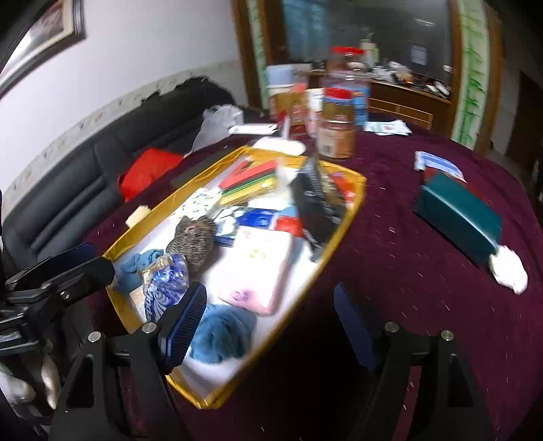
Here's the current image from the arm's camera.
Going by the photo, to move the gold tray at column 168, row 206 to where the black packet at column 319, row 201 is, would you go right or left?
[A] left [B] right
B
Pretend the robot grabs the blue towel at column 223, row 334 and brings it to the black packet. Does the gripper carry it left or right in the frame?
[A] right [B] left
A
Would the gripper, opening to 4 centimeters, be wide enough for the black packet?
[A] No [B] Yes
A
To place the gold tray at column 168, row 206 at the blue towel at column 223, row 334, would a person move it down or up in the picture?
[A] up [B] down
B
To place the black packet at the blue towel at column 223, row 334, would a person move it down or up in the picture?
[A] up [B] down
B
